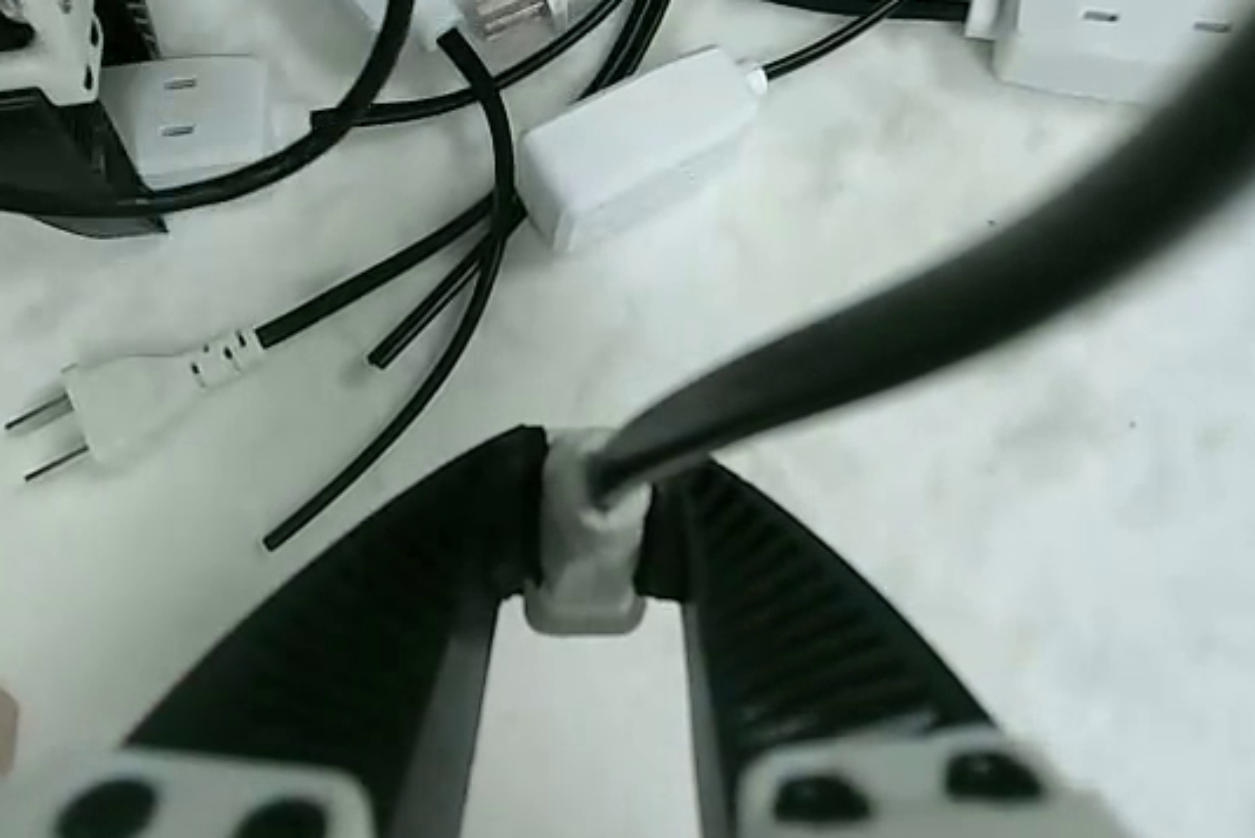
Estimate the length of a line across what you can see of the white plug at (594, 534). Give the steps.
Physical size ~ 1.2 cm
Endpoints: (541, 531), (642, 537)
Apparent size = sqrt((642 - 541)**2 + (537 - 531)**2) = 101 px
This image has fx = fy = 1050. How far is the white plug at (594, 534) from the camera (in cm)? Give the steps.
Distance = focal length * physical size / apparent size = 1050 * 1.2 / 101 = 12.5 cm
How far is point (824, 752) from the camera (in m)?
0.08
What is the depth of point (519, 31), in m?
0.25
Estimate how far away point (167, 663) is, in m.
0.21
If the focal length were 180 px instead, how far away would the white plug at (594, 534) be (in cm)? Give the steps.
Distance = focal length * physical size / apparent size = 180 * 1.2 / 101 = 2.1 cm
